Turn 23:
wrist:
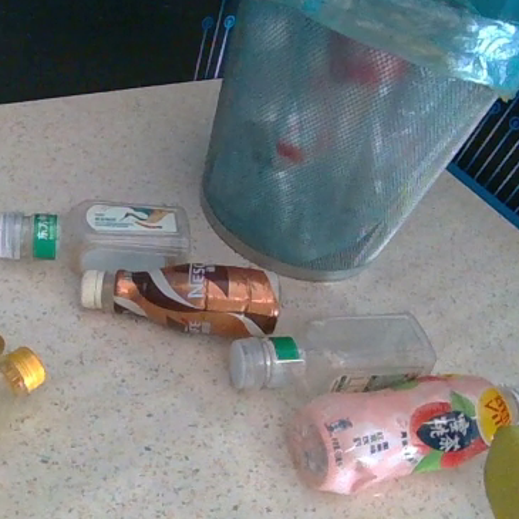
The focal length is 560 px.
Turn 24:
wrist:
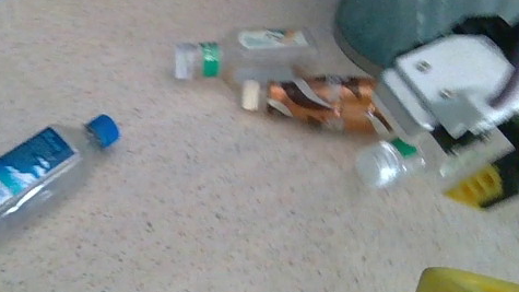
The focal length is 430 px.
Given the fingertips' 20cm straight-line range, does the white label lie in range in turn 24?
No
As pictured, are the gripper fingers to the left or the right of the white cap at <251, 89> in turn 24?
Left
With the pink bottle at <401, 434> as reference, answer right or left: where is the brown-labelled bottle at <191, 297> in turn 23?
Left
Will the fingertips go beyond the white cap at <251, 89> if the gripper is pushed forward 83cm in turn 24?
Yes
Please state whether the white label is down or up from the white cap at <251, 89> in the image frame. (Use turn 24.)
Up
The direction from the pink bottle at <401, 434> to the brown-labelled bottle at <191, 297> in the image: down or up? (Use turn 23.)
Up
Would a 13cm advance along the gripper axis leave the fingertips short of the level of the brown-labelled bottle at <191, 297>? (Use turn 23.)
Yes
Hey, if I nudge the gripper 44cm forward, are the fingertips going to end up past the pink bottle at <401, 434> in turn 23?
Yes
